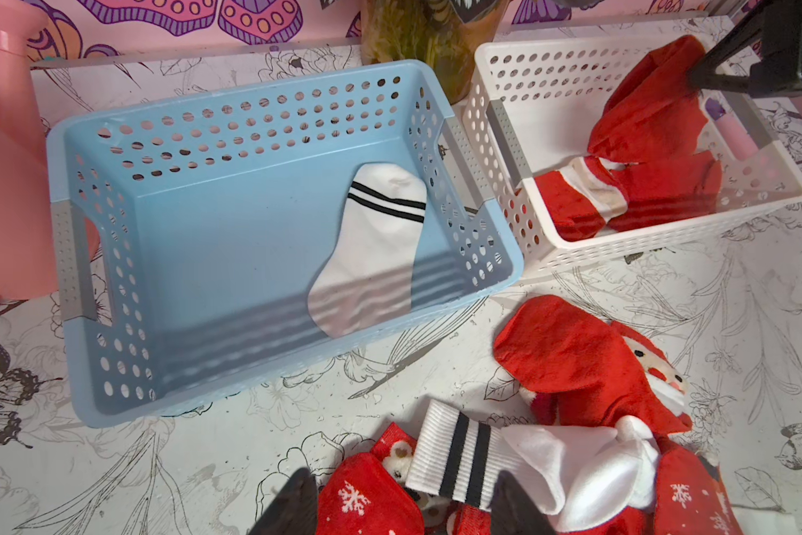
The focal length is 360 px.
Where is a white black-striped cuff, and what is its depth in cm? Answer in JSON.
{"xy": [457, 461], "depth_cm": 26.1}
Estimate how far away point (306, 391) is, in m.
0.30
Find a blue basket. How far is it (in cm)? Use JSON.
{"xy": [242, 92], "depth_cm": 28.7}
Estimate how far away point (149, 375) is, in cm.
26.7
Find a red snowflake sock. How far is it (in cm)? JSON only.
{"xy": [364, 527], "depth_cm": 24.9}
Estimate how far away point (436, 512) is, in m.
0.27
